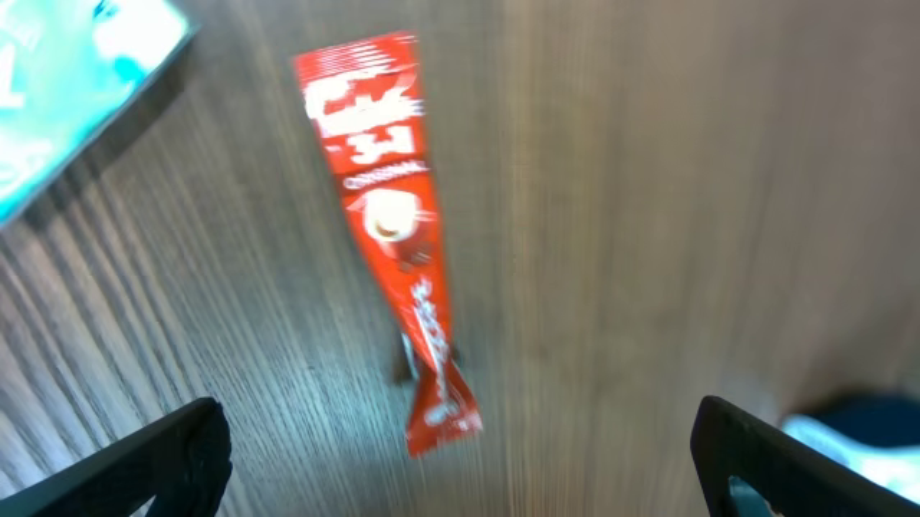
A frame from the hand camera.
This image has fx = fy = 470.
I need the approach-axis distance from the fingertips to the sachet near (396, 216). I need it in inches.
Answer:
3.2 inches more.
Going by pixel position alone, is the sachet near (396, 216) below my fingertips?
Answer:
No.
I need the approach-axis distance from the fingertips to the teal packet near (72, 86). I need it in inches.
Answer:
1.3 inches more.
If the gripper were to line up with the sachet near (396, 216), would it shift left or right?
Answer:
Left.
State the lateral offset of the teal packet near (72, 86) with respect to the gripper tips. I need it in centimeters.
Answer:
8.2 centimeters to the left, approximately.
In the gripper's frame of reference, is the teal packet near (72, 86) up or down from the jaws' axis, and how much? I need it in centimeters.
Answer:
The gripper should go 6.2 centimeters up.
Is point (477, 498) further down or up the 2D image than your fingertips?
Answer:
Point (477, 498) is further down in the 2D image.
